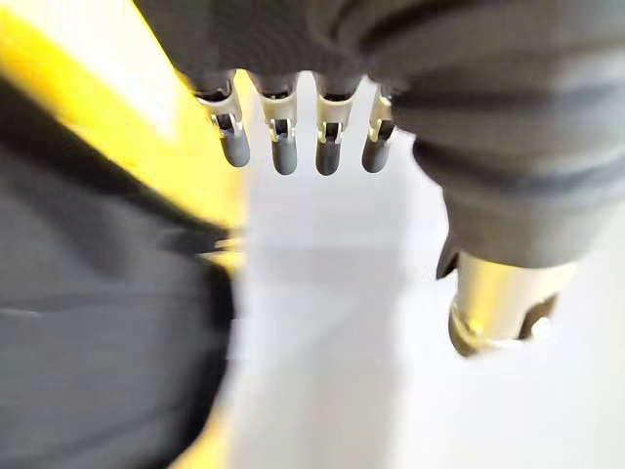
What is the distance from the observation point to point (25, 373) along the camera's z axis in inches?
4.73

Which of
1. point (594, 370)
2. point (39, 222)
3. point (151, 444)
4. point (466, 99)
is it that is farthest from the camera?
point (594, 370)

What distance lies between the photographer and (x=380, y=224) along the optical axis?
1.884 feet

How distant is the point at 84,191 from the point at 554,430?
722 millimetres

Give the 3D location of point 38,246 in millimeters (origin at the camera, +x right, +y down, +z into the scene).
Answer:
(-120, 2, 124)

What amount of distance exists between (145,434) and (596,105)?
0.970 ft

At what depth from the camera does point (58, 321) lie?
0.444 feet

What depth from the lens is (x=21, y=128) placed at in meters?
0.111

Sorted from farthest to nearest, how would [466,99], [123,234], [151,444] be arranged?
[151,444]
[123,234]
[466,99]

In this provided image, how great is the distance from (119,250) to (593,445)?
0.746m

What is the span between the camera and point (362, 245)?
1.867ft

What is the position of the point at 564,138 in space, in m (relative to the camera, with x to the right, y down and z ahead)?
(0.064, -0.027, 0.078)

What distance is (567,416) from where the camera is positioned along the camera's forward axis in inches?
20.02

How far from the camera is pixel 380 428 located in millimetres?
533

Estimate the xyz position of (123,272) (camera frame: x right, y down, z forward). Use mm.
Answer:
(-121, 18, 179)

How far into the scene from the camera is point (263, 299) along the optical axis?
550mm

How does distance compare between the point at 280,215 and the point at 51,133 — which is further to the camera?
the point at 280,215

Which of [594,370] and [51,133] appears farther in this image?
[594,370]

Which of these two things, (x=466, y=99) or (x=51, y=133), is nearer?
(x=466, y=99)

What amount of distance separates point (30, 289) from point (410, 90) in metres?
0.161

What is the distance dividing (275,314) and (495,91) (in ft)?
1.728

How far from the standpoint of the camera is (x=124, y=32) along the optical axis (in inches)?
6.32

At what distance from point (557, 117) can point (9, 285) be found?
0.189 metres
